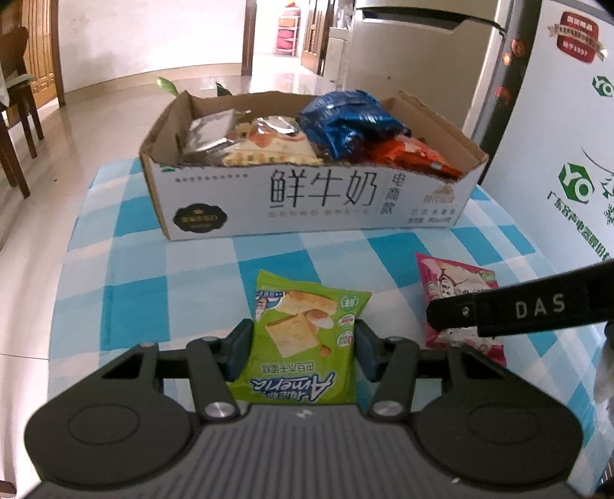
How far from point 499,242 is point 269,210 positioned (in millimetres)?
275

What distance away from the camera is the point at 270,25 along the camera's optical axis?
3.074 metres

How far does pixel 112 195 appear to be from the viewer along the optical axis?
0.843 ft

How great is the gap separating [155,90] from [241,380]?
220.8 centimetres

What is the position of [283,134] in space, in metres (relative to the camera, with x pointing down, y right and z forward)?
(-0.106, -0.018, 0.232)

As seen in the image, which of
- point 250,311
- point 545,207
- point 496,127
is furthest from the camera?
point 496,127

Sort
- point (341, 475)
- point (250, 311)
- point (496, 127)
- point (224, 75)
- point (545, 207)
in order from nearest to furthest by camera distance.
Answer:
point (341, 475) < point (250, 311) < point (545, 207) < point (496, 127) < point (224, 75)

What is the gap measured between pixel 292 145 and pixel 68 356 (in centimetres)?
24.0

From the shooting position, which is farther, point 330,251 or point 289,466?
point 330,251

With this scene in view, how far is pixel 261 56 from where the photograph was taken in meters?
3.080

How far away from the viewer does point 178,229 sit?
209 mm

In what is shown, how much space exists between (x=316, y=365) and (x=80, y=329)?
0.168 m

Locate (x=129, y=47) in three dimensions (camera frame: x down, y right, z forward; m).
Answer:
(-1.690, -1.409, 1.508)

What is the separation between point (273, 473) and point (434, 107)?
1.985 ft

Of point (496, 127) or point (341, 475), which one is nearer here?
point (341, 475)

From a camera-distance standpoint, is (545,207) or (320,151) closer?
(320,151)

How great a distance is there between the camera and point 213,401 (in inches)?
2.47

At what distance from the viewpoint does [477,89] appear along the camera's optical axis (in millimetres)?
359

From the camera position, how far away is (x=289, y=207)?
21.6cm

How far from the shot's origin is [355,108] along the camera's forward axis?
0.221m

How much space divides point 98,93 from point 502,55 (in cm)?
270.5

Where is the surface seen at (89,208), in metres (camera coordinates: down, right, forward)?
(-0.052, -0.232, 0.241)

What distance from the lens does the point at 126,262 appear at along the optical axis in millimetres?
199
